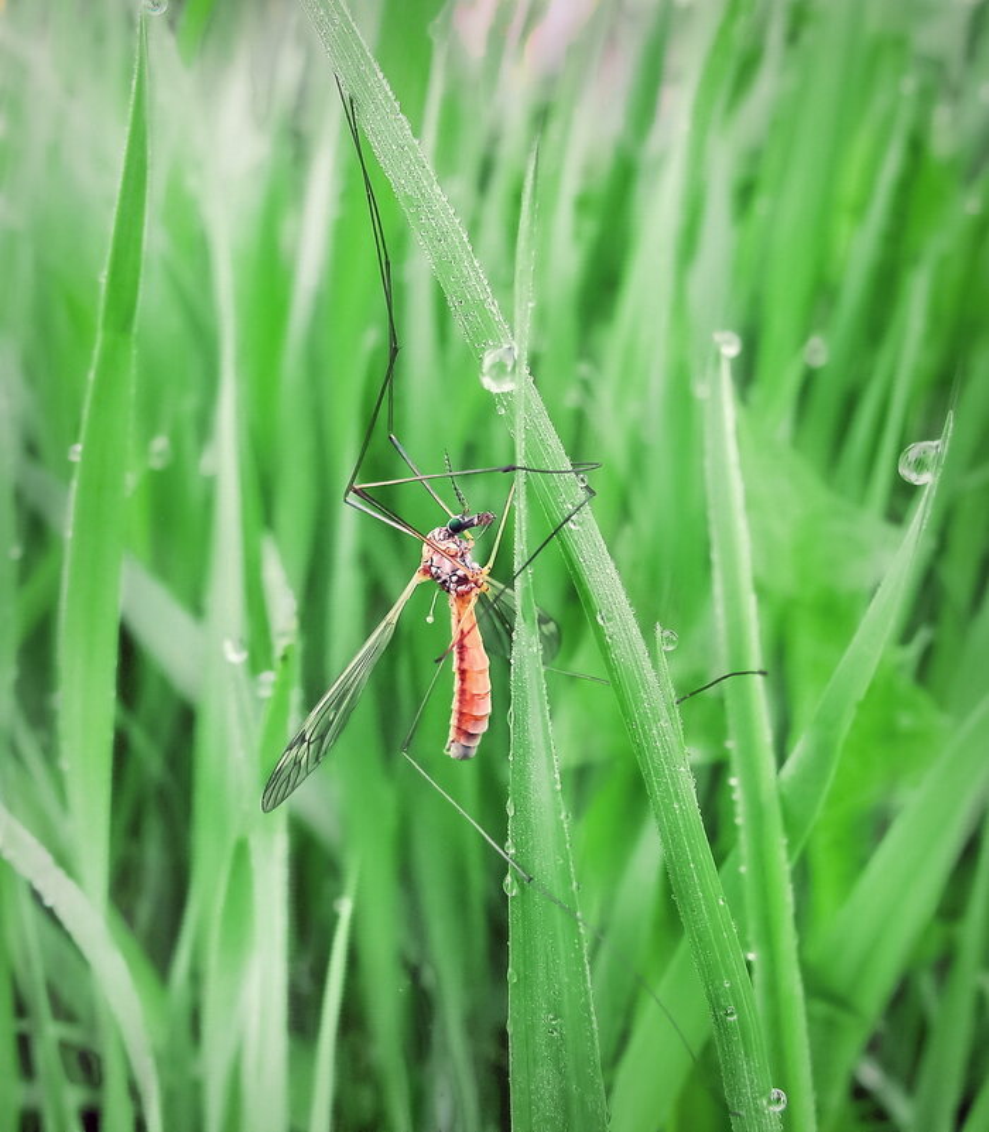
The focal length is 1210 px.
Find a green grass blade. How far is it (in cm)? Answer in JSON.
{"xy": [756, 765], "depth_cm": 8.4}
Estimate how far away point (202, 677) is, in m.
0.09
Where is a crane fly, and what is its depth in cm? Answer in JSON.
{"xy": [431, 567], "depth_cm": 8.8}
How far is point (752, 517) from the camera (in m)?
0.09
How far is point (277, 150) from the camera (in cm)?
9.5
